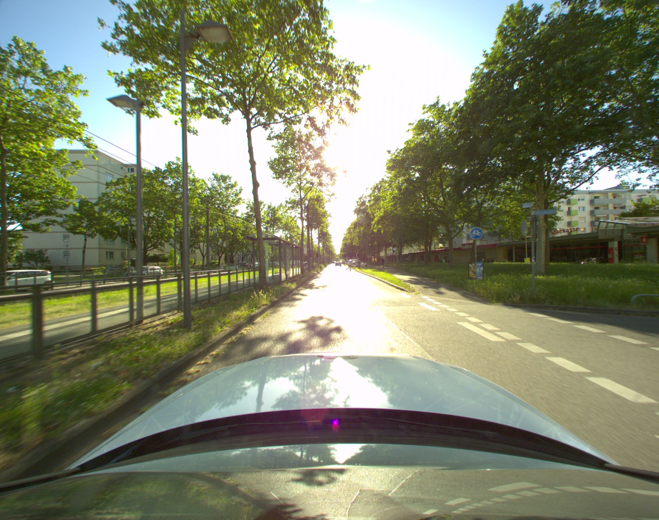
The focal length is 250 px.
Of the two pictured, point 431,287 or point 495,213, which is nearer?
point 431,287

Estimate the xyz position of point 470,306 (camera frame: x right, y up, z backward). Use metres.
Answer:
(4.43, -1.54, -8.01)

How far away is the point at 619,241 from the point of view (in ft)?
92.7

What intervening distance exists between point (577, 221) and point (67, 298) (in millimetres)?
90773

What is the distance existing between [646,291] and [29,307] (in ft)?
66.6

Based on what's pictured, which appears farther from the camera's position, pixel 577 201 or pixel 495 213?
pixel 577 201

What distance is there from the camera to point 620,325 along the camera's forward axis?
5422mm

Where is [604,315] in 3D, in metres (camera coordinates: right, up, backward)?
(7.06, -1.48, -6.42)

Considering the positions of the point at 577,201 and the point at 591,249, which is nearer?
the point at 591,249

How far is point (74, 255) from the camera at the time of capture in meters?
41.3

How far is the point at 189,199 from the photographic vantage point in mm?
5099

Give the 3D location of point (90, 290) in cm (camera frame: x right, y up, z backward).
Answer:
(-380, -50, -384)

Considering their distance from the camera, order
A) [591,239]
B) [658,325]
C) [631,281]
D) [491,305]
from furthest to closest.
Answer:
[591,239] > [631,281] > [491,305] > [658,325]

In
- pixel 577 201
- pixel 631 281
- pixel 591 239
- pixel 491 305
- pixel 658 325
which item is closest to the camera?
pixel 658 325

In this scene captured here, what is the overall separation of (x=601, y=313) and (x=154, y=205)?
28567mm

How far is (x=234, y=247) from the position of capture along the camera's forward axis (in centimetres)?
6613

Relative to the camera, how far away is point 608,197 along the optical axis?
63.8 m

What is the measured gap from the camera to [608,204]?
209 feet

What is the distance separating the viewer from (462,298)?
9756 millimetres

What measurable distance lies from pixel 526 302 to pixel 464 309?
2539 mm

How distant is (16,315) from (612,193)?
99.6m

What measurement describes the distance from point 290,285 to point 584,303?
449 inches

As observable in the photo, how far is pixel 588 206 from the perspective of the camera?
210ft
